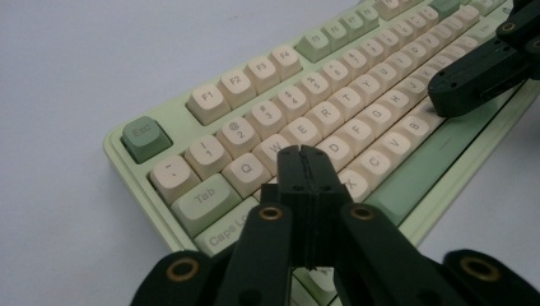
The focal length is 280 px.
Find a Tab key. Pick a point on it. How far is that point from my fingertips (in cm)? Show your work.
Where the fingertips would meet: pixel (293, 171), depth ≈ 11.4 cm
Tab key: pixel (204, 198), depth ≈ 12.2 cm
Ahead = object depth - fingertip depth = 12.2 - 11.4 = 0.8 cm
Right of the fingertips ≈ -3.9 cm
Down from the fingertips ≈ 1.2 cm
Distance = sqrt(ahead^2 + right^2 + down^2) = sqrt(0.8^2 + (-3.9)^2 + 1.2^2) = 4.2 cm
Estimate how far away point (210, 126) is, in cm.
14.9
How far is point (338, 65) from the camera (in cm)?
17.4
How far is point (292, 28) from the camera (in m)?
0.256
